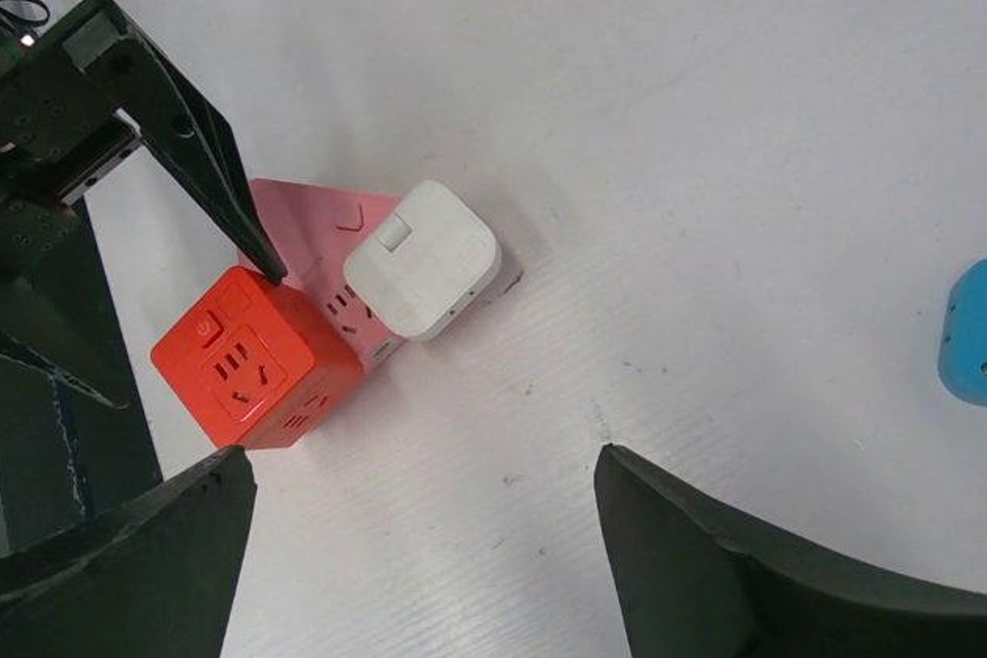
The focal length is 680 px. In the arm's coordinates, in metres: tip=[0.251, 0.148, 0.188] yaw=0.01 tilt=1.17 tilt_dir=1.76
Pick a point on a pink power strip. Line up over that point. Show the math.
Pink power strip: pixel (317, 218)
Where the gripper would land: (572, 509)
Offset right in the image ≈ -0.108 m
Offset up in the image ≈ 0.140 m
Image right, in the arm's axes = (cos(yaw), sin(yaw)) = (cos(0.01), sin(0.01)) = (1.000, 0.010)
Image up, in the arm's axes = (-sin(yaw), cos(yaw)) = (-0.010, 1.000)
Move = offset right · image right + offset up · image up = -0.108 · (1.000, 0.010) + 0.140 · (-0.010, 1.000) = (-0.109, 0.139) m
Target = tip + move = (0.251, 0.148) + (-0.109, 0.139) = (0.142, 0.287) m
Length of the move = √((-0.109)² + 0.139²) = 0.177 m
Lined up to begin with (within 0.02 m)? 0.177 ≥ 0.02, so no
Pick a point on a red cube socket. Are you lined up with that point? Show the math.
Red cube socket: pixel (257, 365)
Where the gripper would land: (572, 509)
Offset right in the image ≈ -0.111 m
Offset up in the image ≈ 0.056 m
Image right, in the arm's axes = (cos(yaw), sin(yaw)) = (cos(0.01), sin(0.01)) = (1.000, 0.010)
Image up, in the arm's axes = (-sin(yaw), cos(yaw)) = (-0.010, 1.000)
Move = offset right · image right + offset up · image up = -0.111 · (1.000, 0.010) + 0.056 · (-0.010, 1.000) = (-0.112, 0.055) m
Target = tip + move = (0.251, 0.148) + (-0.112, 0.055) = (0.139, 0.203) m
Length of the move = √((-0.112)² + 0.055²) = 0.125 m
Lined up (within 0.02 m)? 0.125 ≥ 0.02, so no
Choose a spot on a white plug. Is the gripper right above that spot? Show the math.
White plug: pixel (423, 263)
Where the gripper would land: (572, 509)
Offset right in the image ≈ -0.053 m
Offset up in the image ≈ 0.109 m
Image right, in the arm's axes = (cos(yaw), sin(yaw)) = (cos(0.01), sin(0.01)) = (1.000, 0.010)
Image up, in the arm's axes = (-sin(yaw), cos(yaw)) = (-0.010, 1.000)
Move = offset right · image right + offset up · image up = -0.053 · (1.000, 0.010) + 0.109 · (-0.010, 1.000) = (-0.054, 0.108) m
Target = tip + move = (0.251, 0.148) + (-0.054, 0.108) = (0.197, 0.256) m
Length of the move = √((-0.054)² + 0.108²) = 0.121 m
Lined up (within 0.02 m)? 0.121 ≥ 0.02, so no
